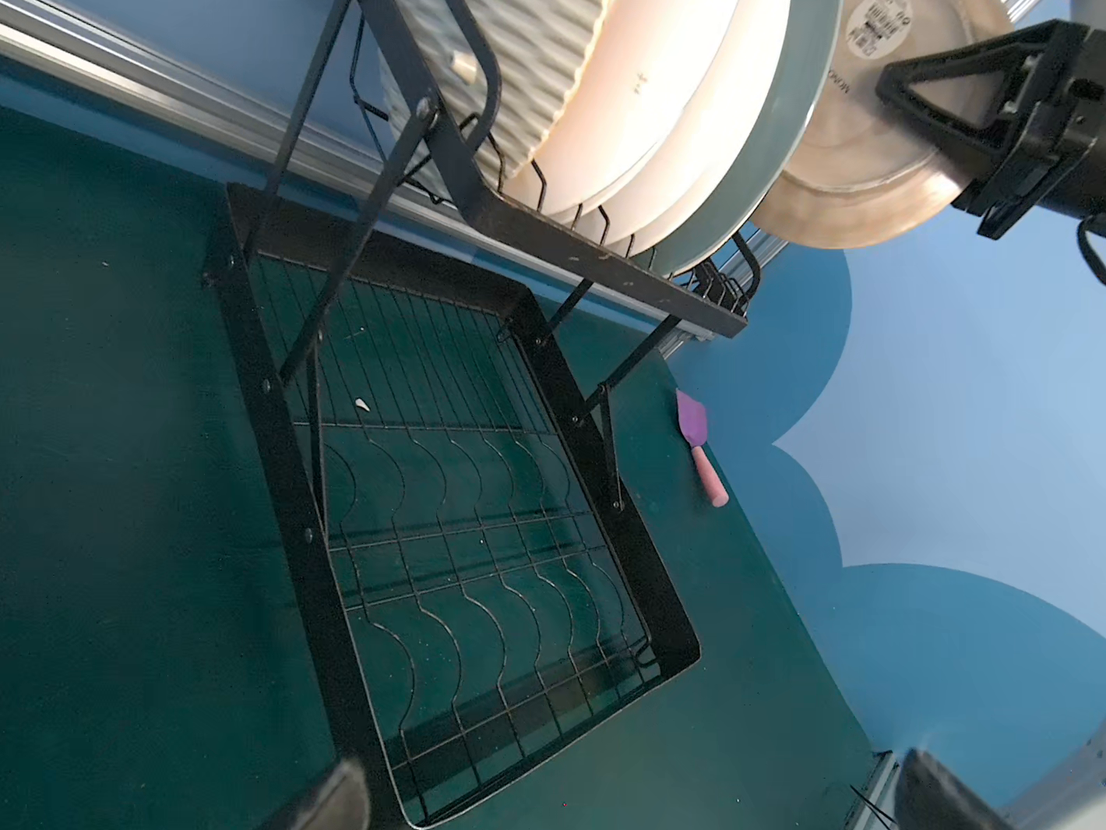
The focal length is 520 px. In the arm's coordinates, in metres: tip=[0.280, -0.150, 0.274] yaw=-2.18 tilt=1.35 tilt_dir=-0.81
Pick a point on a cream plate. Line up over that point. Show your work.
Cream plate: pixel (857, 178)
Going straight down, the gripper lands: below the picture
Gap right in the picture ≈ 0.088 m
Gap up in the picture ≈ 0.282 m
Picture right, in the arm's axes = (cos(yaw), sin(yaw)) = (cos(-2.18), sin(-2.18)) = (-0.572, -0.820)
Picture up, in the arm's axes = (-sin(yaw), cos(yaw)) = (0.820, -0.572)
Move = gap right × picture right + gap up × picture up = 0.088 × (-0.572, -0.820) + 0.282 × (0.820, -0.572) = (0.181, -0.233) m
Goal = tip + move = (0.280, -0.150) + (0.181, -0.233) = (0.461, -0.383) m
Length of the move = √(0.181² + (-0.233)²) = 0.295 m
Already lined up (within 0.02 m)? 0.295 ≥ 0.02, so no
